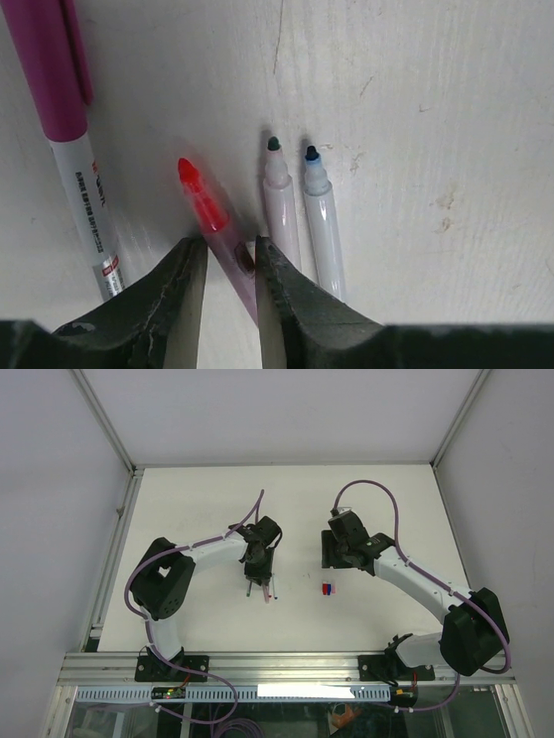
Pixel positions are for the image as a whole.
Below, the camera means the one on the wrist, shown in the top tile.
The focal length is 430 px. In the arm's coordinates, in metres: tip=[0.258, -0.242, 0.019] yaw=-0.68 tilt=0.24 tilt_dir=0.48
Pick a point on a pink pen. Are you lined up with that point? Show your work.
Pink pen: at (214, 217)
Where the gripper would land: (227, 239)
Gap right in the picture ≈ -0.004 m
Gap up in the picture ≈ 0.013 m
Picture right, in the arm's axes = (cos(yaw), sin(yaw)) = (cos(-0.68), sin(-0.68)) = (0.778, -0.629)
Picture up, in the arm's axes = (-sin(yaw), cos(yaw)) = (0.629, 0.778)
Move = gap right * picture right + gap up * picture up = -0.004 * (0.778, -0.629) + 0.013 * (0.629, 0.778) = (0.005, 0.013) m
Goal = tip + move = (0.258, -0.242) + (0.005, 0.013) = (0.263, -0.229) m
Distance to move = sqrt(0.005^2 + 0.013^2) = 0.014 m
Lined up (within 0.02 m)? 0.014 < 0.02, so yes
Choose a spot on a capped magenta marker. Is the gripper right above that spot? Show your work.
Capped magenta marker: at (59, 94)
Where the gripper would land: (227, 239)
Gap right in the picture ≈ -0.040 m
Gap up in the picture ≈ 0.061 m
Picture right, in the arm's axes = (cos(yaw), sin(yaw)) = (cos(-0.68), sin(-0.68)) = (0.778, -0.629)
Picture up, in the arm's axes = (-sin(yaw), cos(yaw)) = (0.629, 0.778)
Move = gap right * picture right + gap up * picture up = -0.040 * (0.778, -0.629) + 0.061 * (0.629, 0.778) = (0.007, 0.073) m
Goal = tip + move = (0.258, -0.242) + (0.007, 0.073) = (0.265, -0.169) m
Distance to move = sqrt(0.007^2 + 0.073^2) = 0.073 m
Lined up (within 0.02 m)? 0.073 >= 0.02, so no
